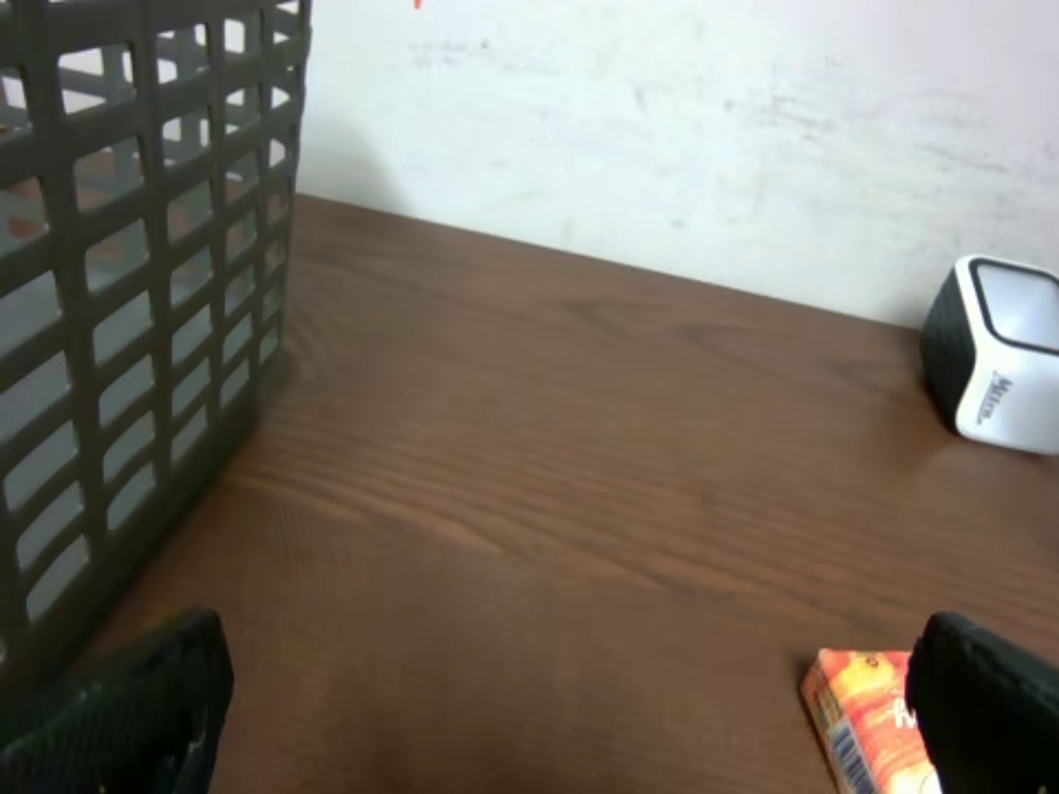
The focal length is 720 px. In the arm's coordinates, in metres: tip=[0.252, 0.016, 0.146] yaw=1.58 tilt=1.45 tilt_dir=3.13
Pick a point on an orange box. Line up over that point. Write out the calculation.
Orange box: at (852, 687)
Going straight down, the gripper lands: below the image
Gap right in the image: about 0.132 m
Gap up in the image: about 0.098 m
Image right, in the arm's axes = (cos(yaw), sin(yaw)) = (cos(1.58), sin(1.58)) = (-0.009, 1.000)
Image up, in the arm's axes = (-sin(yaw), cos(yaw)) = (-1.000, -0.009)
Move = gap right * image right + gap up * image up = 0.132 * (-0.009, 1.000) + 0.098 * (-1.000, -0.009) = (-0.099, 0.131) m
Goal = tip + move = (0.252, 0.016) + (-0.099, 0.131) = (0.153, 0.147) m
Length of the move = sqrt((-0.099)^2 + 0.131^2) = 0.164 m
Already lined up (within 0.02 m)? 0.164 >= 0.02, so no
